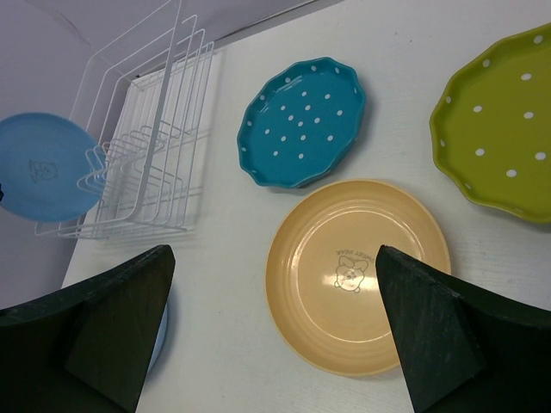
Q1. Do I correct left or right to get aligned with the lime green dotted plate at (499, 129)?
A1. Right

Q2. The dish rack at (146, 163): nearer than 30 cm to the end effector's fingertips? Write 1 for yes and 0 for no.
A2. 0

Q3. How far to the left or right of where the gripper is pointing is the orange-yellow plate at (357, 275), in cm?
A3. 8.9 cm to the right

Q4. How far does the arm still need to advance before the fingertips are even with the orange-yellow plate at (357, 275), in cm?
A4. Roughly 9.7 cm

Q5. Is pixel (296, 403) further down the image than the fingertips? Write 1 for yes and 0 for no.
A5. 1

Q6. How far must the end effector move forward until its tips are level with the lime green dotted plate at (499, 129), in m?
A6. Roughly 0.184 m

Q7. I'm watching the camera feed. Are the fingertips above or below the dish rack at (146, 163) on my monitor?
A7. Below

